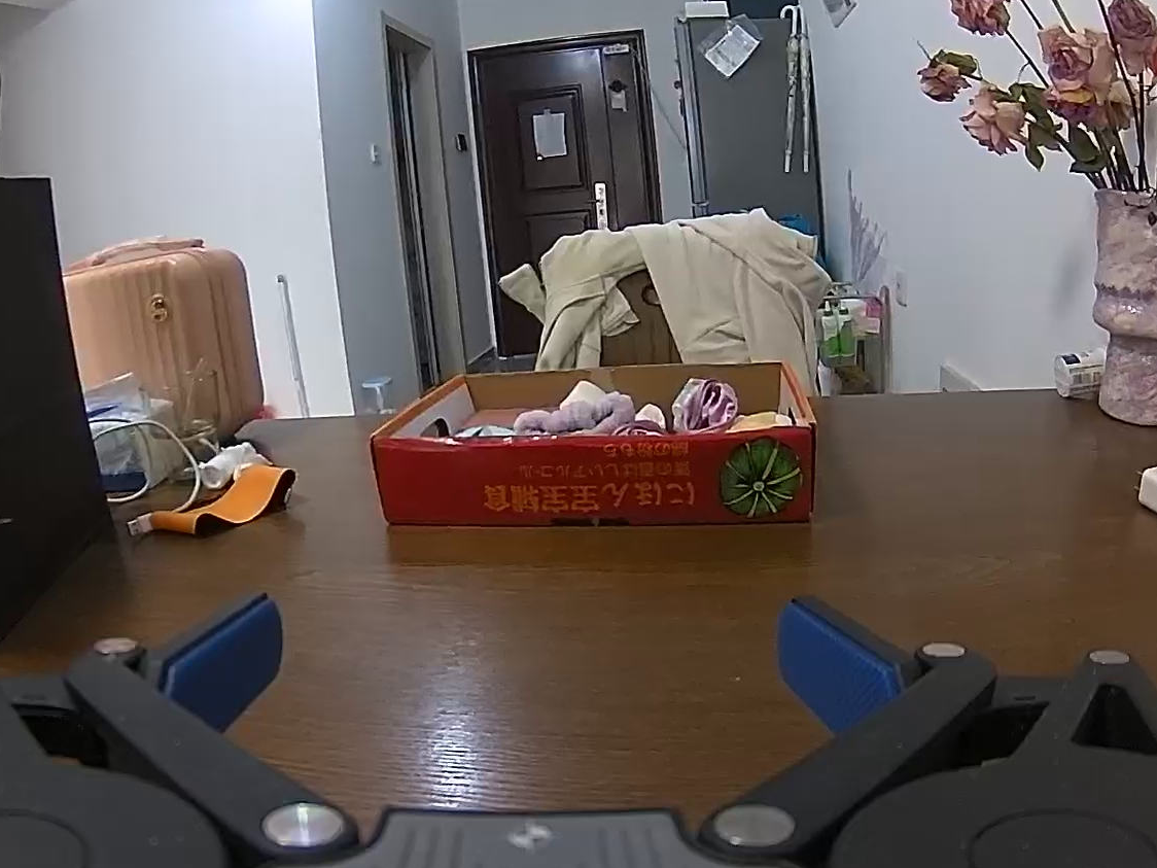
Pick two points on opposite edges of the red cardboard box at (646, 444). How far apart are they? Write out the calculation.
Physical size ≈ 31.5 cm
Opposite edges: (372, 449), (813, 442)
Size in the image = √((813 - 372)² + (449 - 442)²) = 441 px
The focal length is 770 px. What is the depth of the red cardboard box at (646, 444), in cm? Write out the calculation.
Distance = focal length × physical size / size in the image = 770 × 31.5 / 441 = 55.0 cm
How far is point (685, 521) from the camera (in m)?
0.53
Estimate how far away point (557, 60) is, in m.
4.54
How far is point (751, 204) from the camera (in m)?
3.02
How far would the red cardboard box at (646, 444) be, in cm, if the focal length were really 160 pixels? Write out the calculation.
Distance = focal length × physical size / size in the image = 160 × 31.5 / 441 = 11.4 cm
